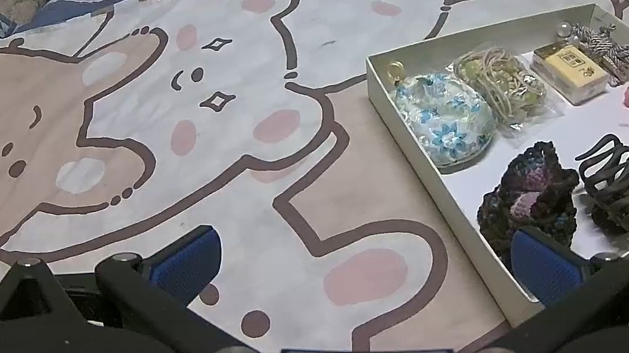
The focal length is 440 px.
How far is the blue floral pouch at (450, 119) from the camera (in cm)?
40.0
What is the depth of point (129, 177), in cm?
37.1
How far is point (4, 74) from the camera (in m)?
0.457
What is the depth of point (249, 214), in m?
0.344
